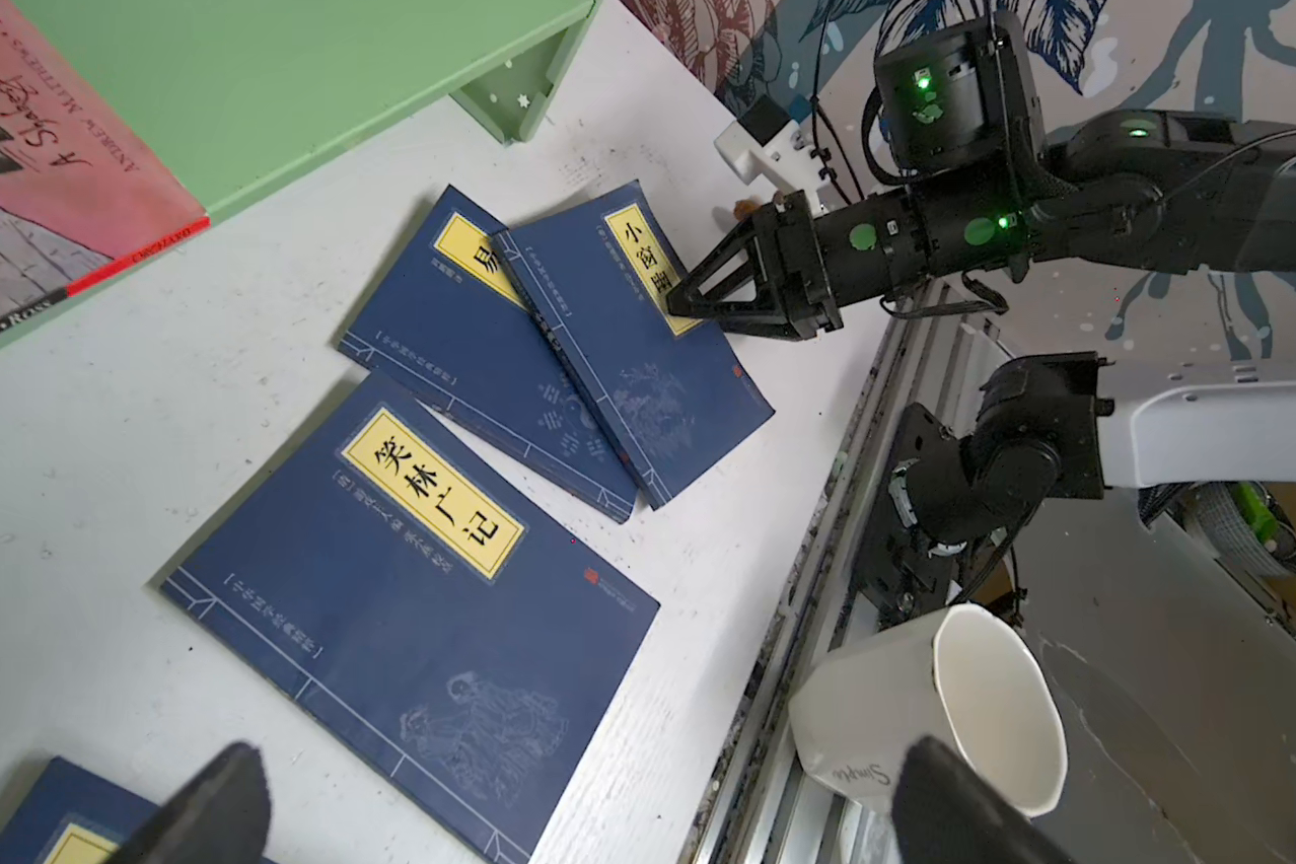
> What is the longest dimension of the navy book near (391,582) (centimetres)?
18 centimetres
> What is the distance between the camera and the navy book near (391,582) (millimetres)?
312 millimetres
